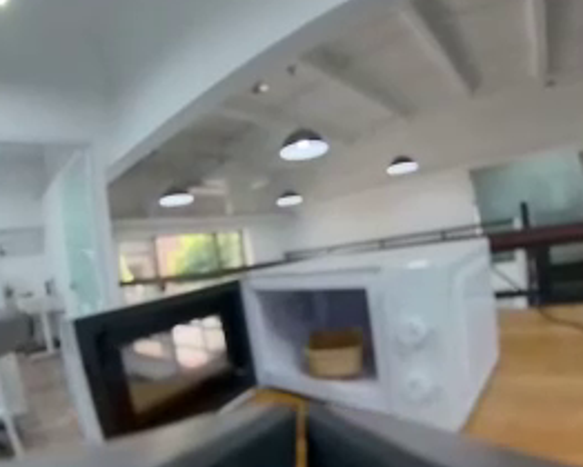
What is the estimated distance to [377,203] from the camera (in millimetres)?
5889

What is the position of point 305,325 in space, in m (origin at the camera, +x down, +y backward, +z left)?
(0.214, -0.757, -0.033)

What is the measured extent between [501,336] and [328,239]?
5665 millimetres

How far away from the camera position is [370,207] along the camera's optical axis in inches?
234.80

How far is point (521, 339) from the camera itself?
667 millimetres

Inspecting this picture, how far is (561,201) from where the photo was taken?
4314mm

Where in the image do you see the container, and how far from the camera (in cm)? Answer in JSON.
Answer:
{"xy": [337, 348], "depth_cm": 60.3}

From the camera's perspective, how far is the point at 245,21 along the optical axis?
180.3 centimetres

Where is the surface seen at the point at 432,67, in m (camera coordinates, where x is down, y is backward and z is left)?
(-2.515, -4.528, -2.118)

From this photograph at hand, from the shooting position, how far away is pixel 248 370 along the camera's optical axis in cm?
65.6

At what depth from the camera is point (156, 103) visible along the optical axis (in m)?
2.481

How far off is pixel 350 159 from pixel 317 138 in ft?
9.135

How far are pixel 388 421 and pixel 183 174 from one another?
6.317 metres

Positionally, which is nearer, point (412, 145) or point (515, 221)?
point (515, 221)

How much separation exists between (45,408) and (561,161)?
7.071 m

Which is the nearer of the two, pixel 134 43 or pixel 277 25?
pixel 277 25

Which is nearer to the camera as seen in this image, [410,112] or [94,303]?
[94,303]

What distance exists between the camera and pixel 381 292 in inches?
17.61
